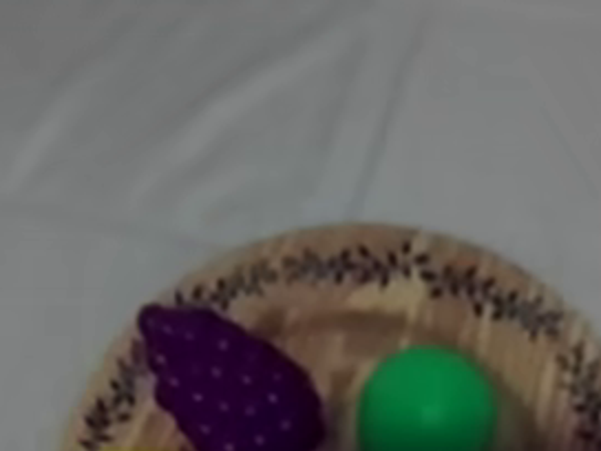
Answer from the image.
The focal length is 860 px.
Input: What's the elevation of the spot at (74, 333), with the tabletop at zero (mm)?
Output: 0 mm
